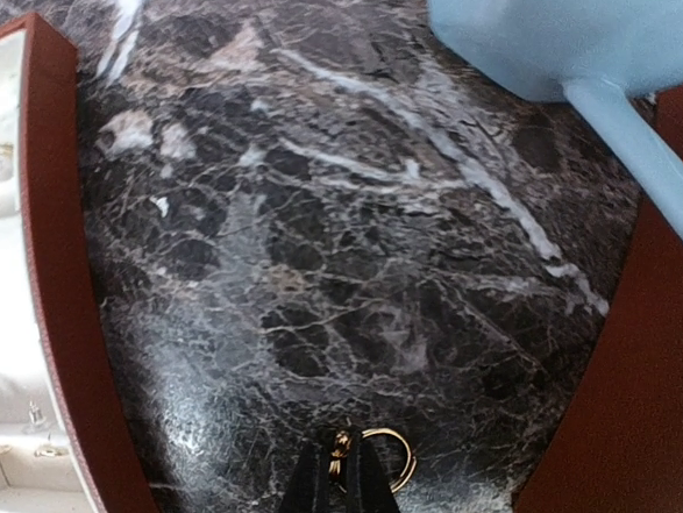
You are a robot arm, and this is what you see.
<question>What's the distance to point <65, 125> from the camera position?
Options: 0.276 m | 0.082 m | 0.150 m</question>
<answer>0.082 m</answer>
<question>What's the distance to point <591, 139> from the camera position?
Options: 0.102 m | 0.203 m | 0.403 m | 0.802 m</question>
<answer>0.102 m</answer>
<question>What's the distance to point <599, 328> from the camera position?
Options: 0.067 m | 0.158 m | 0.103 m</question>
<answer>0.103 m</answer>
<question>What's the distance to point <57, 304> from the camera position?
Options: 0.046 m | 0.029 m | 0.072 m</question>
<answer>0.072 m</answer>
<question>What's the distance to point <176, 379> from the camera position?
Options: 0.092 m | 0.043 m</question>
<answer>0.092 m</answer>
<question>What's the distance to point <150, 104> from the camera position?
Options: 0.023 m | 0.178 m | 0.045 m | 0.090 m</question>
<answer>0.090 m</answer>
